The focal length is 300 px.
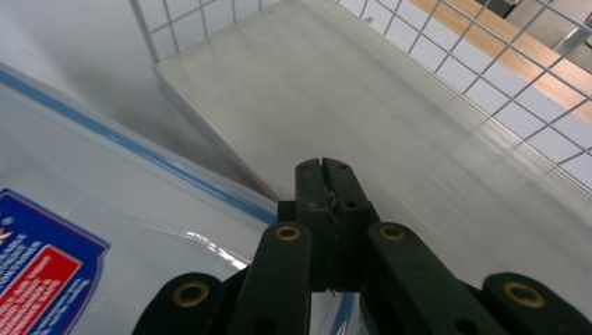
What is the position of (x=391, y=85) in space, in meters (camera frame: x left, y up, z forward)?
(-0.068, 0.058, 0.215)

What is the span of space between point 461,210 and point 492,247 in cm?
2.5

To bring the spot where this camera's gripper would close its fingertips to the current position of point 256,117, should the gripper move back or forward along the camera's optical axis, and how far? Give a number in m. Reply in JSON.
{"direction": "forward", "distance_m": 0.079}

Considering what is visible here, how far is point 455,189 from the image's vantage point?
0.18 metres

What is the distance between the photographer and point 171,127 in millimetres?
195

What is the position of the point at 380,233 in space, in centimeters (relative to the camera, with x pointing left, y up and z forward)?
(-2.1, -1.6, 7.4)

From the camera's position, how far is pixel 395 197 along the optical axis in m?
0.18

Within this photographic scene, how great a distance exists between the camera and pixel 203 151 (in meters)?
0.19

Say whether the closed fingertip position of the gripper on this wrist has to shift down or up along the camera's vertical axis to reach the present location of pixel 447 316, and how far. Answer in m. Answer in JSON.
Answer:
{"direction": "down", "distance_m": 0.017}

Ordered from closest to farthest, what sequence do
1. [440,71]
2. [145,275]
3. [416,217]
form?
[145,275]
[416,217]
[440,71]

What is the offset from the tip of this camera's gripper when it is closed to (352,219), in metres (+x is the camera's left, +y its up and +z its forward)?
(-0.006, -0.008, -0.031)

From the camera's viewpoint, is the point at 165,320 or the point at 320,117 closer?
the point at 165,320

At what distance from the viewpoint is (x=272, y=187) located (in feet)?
0.56

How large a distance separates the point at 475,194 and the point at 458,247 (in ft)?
0.12

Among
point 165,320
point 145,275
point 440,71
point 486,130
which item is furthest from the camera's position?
point 440,71

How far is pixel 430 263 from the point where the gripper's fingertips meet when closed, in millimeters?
55

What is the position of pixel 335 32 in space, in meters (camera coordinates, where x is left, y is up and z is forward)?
(-0.031, 0.104, 0.234)

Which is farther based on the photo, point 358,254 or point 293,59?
point 293,59

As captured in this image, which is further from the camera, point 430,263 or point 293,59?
point 293,59

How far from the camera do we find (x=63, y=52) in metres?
0.21

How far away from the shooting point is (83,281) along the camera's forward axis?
0.459 feet

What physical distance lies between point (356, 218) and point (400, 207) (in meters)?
0.10

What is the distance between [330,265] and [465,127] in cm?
17.2

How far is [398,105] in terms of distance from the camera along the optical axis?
0.21 m

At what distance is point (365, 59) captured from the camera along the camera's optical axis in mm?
224

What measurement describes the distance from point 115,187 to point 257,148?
3.21 inches

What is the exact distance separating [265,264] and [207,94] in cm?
15.6
